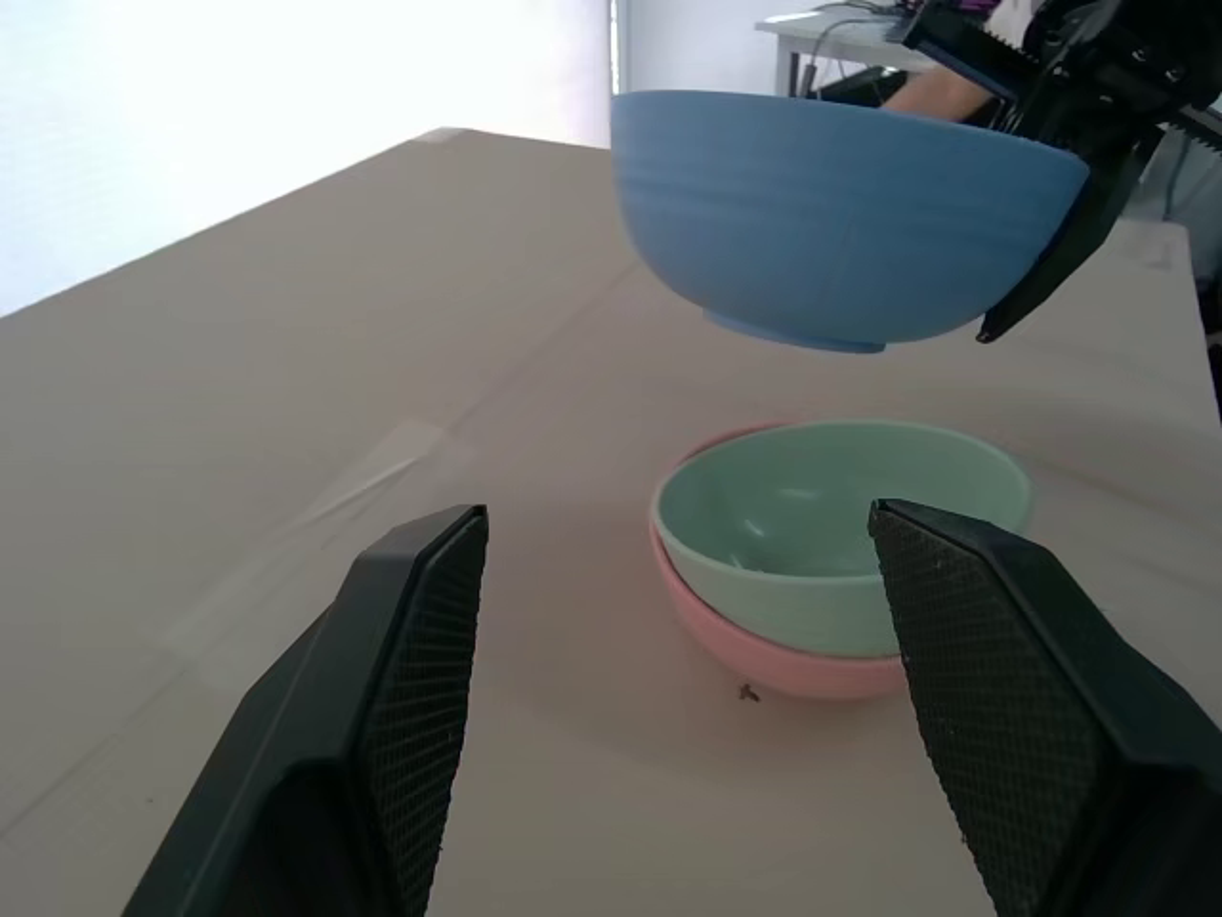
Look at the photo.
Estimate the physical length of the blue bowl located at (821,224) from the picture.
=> approximately 12.3 centimetres
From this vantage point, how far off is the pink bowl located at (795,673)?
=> approximately 24.1 centimetres
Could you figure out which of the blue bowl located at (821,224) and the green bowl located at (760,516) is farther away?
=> the green bowl
